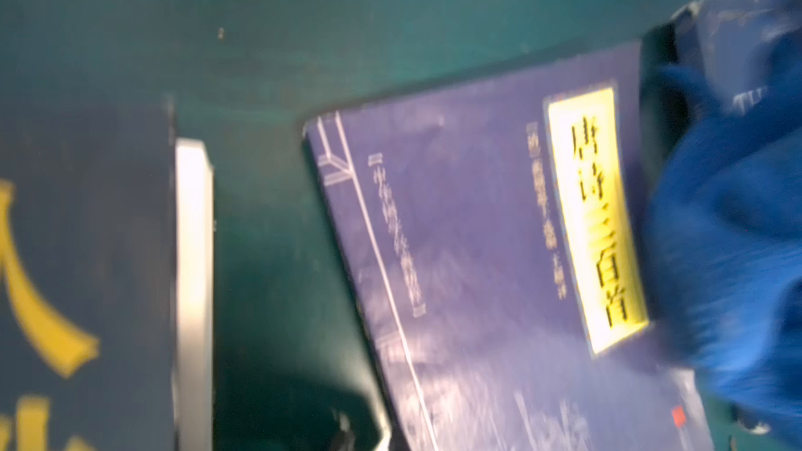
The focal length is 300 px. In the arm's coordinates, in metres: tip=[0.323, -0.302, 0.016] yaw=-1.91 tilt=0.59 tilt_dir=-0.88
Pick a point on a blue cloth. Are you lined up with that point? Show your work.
Blue cloth: at (723, 219)
Where the gripper would land: (369, 416)
Gap right in the image ~ 0.133 m
Gap up in the image ~ 0.062 m
Image right, in the arm's axes = (cos(yaw), sin(yaw)) = (cos(-1.91), sin(-1.91)) = (-0.333, -0.943)
Image up, in the arm's axes = (-sin(yaw), cos(yaw)) = (0.943, -0.333)
Move = gap right * image right + gap up * image up = 0.133 * (-0.333, -0.943) + 0.062 * (0.943, -0.333) = (0.014, -0.146) m
New position = tip + move = (0.323, -0.302) + (0.014, -0.146) = (0.337, -0.448) m
Length of the move = sqrt(0.014**2 + (-0.146)**2) = 0.147 m
Lined up (within 0.02 m)? 0.147 >= 0.02, so no
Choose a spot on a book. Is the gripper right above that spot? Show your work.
Book: at (482, 182)
Where the gripper would land: (369, 416)
Gap right in the image ~ 0.041 m
Gap up in the image ~ 0.074 m
Image right, in the arm's axes = (cos(yaw), sin(yaw)) = (cos(-1.91), sin(-1.91)) = (-0.333, -0.943)
Image up, in the arm's axes = (-sin(yaw), cos(yaw)) = (0.943, -0.333)
Move = gap right * image right + gap up * image up = 0.041 * (-0.333, -0.943) + 0.074 * (0.943, -0.333) = (0.056, -0.063) m
New position = tip + move = (0.323, -0.302) + (0.056, -0.063) = (0.379, -0.365) m
Length of the move = sqrt(0.056**2 + (-0.063)**2) = 0.084 m
Lined up (within 0.02 m)? 0.084 >= 0.02, so no
